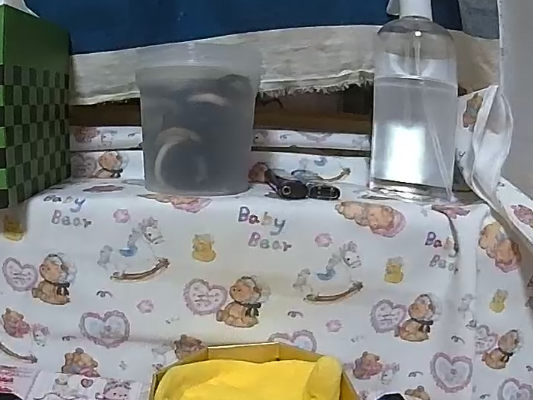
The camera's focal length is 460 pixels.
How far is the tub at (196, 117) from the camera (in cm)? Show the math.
Actual size ≈ 7.9 cm
Edge pixels: (141, 118), (254, 118)
Size in the image = 254 − 141 = 113 px
Distance = focal length × actual size ÷ size in the image = 460 × 7.9 ÷ 113 = 32.2 cm
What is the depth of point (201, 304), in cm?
31.2
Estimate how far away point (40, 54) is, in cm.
29.2
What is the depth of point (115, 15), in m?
0.341
